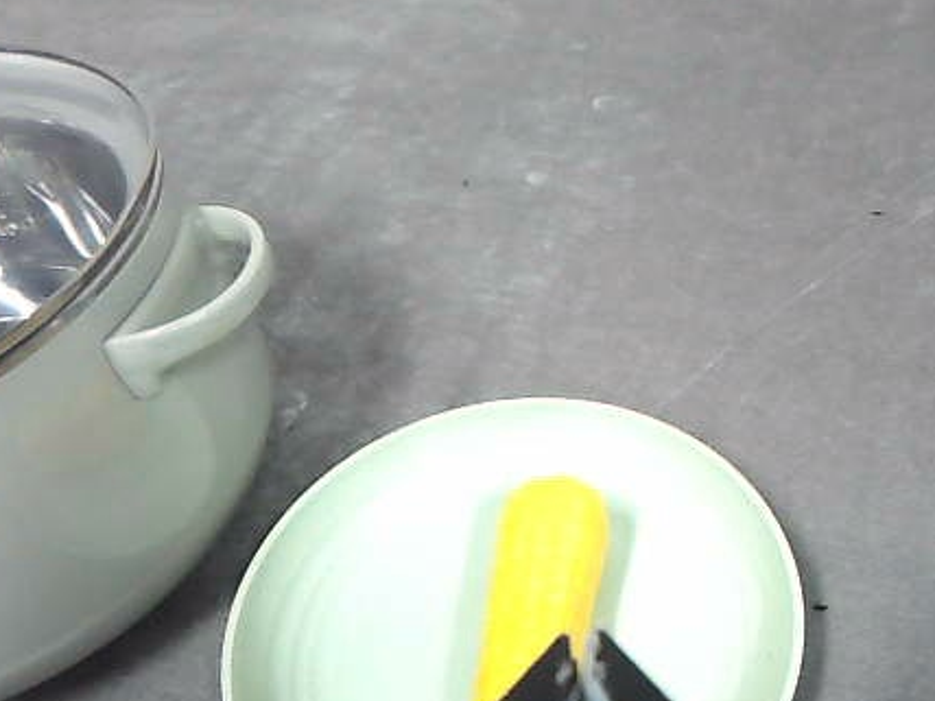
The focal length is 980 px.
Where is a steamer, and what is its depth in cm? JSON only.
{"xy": [66, 474], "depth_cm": 30.4}
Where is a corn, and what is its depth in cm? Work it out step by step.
Position in the image: (540, 571)
Edges: (485, 596), (594, 614)
Size in pixels = √((594 - 485)² + (614 - 596)²) = 110 px
Physical size ≈ 3.9 cm
Distance = focal length × physical size / size in pixels = 980 × 3.9 / 110 = 34.7 cm
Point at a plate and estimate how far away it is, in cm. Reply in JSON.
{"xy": [350, 627], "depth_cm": 36.8}
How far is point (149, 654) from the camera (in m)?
0.37
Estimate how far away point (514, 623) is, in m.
0.32
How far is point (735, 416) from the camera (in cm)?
43.0
